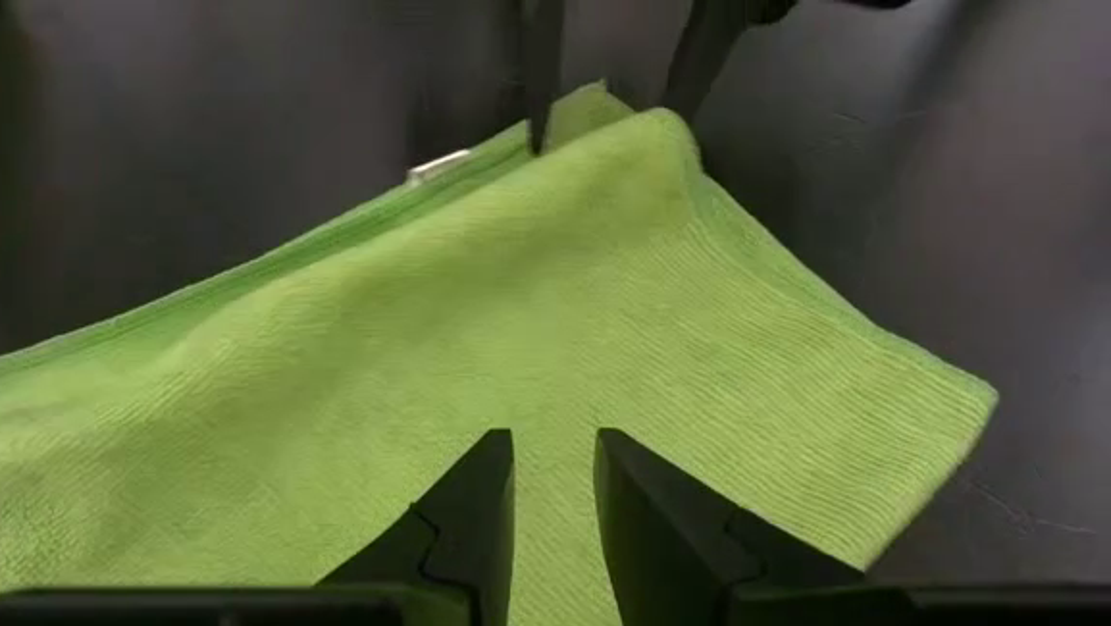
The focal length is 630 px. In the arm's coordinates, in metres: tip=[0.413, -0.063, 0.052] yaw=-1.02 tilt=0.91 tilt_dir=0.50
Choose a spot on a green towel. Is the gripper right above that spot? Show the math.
Green towel: at (553, 297)
Going straight down, the gripper lands at: (526, 551)
Error right in the image ≈ 0.010 m
Error up in the image ≈ 0.075 m
Image right, in the arm's axes = (cos(yaw), sin(yaw)) = (cos(-1.02), sin(-1.02)) = (0.523, -0.852)
Image up, in the arm's axes = (-sin(yaw), cos(yaw)) = (0.852, 0.523)
Move = error right * image right + error up * image up = 0.010 * (0.523, -0.852) + 0.075 * (0.852, 0.523) = (0.069, 0.031) m
New position = tip + move = (0.413, -0.063) + (0.069, 0.031) = (0.482, -0.032) m
Distance to move = sqrt(0.069^2 + 0.031^2) = 0.076 m
Lined up (within 0.02 m)? 0.076 >= 0.02, so no
